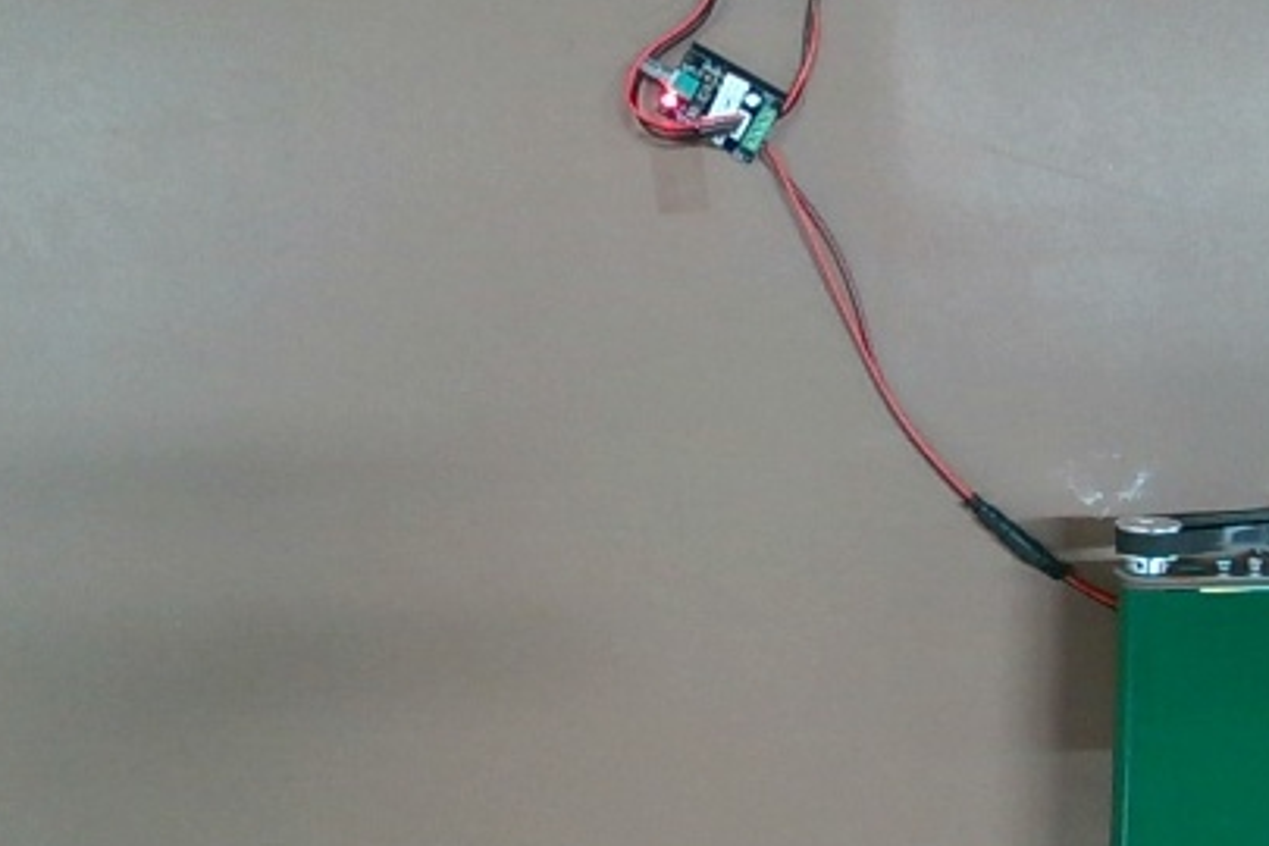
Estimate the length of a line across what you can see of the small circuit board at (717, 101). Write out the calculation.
Real size ~ 5.2 cm
Edge pixels: (667, 73), (768, 130)
Size in the image = sqrt((768 - 667)**2 + (130 - 73)**2) = 116 px
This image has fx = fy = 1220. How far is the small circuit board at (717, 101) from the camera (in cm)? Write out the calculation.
Depth = focal length * real size / size in the image = 1220 * 5.2 / 116 = 54.7 cm
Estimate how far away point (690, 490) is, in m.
0.576
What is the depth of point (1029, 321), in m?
0.570
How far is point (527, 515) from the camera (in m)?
0.575
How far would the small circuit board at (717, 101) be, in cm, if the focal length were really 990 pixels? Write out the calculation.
Depth = focal length * real size / size in the image = 990 * 5.2 / 116 = 44.4 cm
